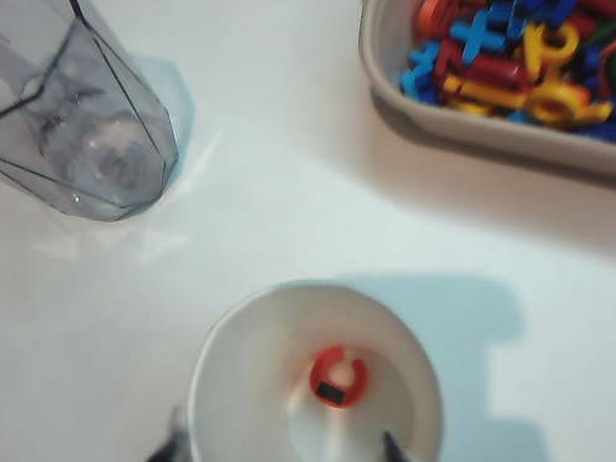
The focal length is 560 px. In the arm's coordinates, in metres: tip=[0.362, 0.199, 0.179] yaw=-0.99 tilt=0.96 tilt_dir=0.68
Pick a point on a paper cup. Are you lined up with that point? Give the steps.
Paper cup: at (315, 413)
Going straight down, the gripper lands at: (362, 451)
Error right in the image ≈ -0.020 m
Error up in the image ≈ 0.014 m
Image right, in the arm's axes = (cos(yaw), sin(yaw)) = (cos(-0.99), sin(-0.99)) = (0.549, -0.836)
Image up, in the arm's axes = (-sin(yaw), cos(yaw)) = (0.836, 0.549)
Move = error right * image right + error up * image up = -0.020 * (0.549, -0.836) + 0.014 * (0.836, 0.549) = (0.001, 0.024) m
New position = tip + move = (0.362, 0.199) + (0.001, 0.024) = (0.363, 0.223) m
Length of the move = sqrt(0.001^2 + 0.024^2) = 0.024 m
Lined up (within 0.02 m)? 0.024 >= 0.02, so no
